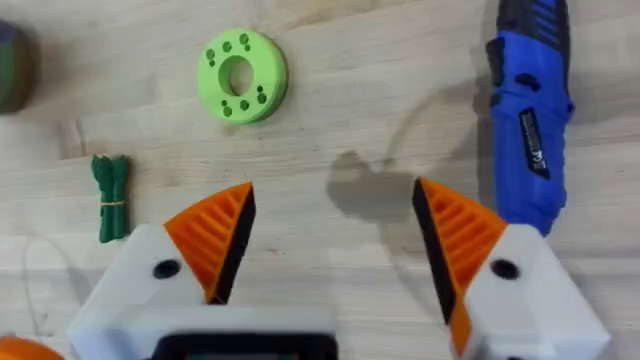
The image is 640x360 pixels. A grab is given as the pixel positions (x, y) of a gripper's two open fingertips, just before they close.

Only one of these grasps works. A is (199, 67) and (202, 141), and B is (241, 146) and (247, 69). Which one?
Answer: B

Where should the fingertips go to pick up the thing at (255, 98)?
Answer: [[246, 75], [259, 22]]

